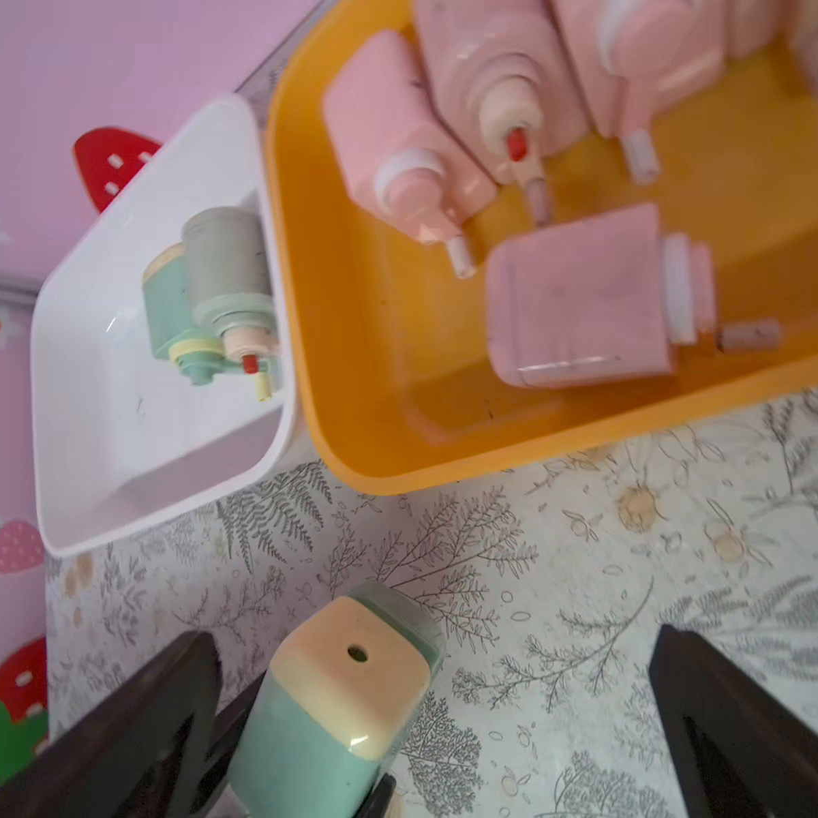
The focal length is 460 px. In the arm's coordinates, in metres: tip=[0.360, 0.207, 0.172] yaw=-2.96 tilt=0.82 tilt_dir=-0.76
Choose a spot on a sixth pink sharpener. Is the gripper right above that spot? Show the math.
Sixth pink sharpener: at (597, 288)
Going straight down, the gripper lands at: (605, 561)
Gap right in the picture ≈ 0.022 m
Gap up in the picture ≈ 0.096 m
Picture right, in the arm's axes = (cos(yaw), sin(yaw)) = (cos(-2.96), sin(-2.96)) = (-0.984, -0.181)
Picture up, in the arm's axes = (-sin(yaw), cos(yaw)) = (0.181, -0.984)
Move = gap right × picture right + gap up × picture up = 0.022 × (-0.984, -0.181) + 0.096 × (0.181, -0.984) = (-0.004, -0.098) m
Goal = tip + move = (0.360, 0.207) + (-0.004, -0.098) = (0.356, 0.109) m
Length of the move = √((-0.004)² + (-0.098)²) = 0.098 m
Lined up (within 0.02 m)? 0.098 ≥ 0.02, so no
